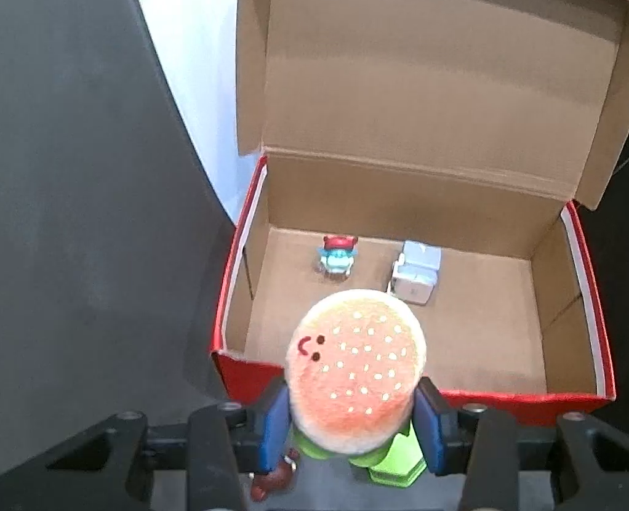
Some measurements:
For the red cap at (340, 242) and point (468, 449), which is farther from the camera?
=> the red cap at (340, 242)
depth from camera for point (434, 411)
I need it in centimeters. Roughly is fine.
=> 10 centimeters
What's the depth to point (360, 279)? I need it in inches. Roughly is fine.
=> 15 inches
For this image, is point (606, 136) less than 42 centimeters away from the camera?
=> yes
